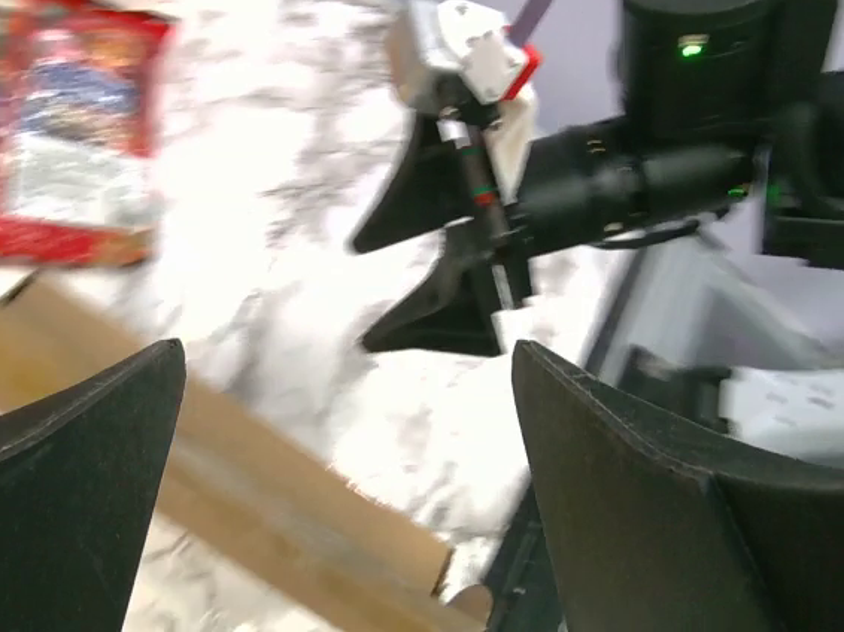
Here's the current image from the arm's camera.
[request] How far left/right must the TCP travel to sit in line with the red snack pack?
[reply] left by 258 mm
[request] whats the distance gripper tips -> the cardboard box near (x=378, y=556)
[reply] approx. 182 mm
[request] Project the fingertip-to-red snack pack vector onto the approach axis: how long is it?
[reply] approx. 311 mm
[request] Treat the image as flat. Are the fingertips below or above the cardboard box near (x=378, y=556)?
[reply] above
